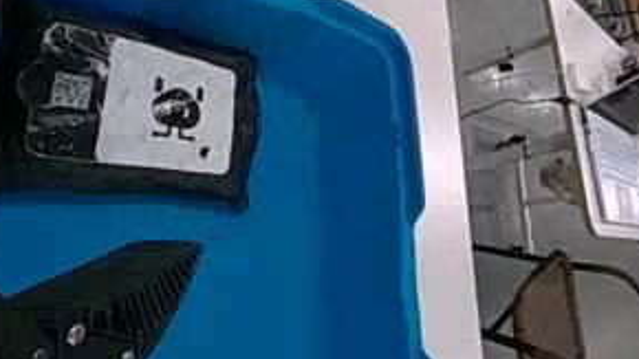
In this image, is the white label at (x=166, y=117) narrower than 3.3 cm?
No
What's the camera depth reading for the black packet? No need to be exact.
21 cm
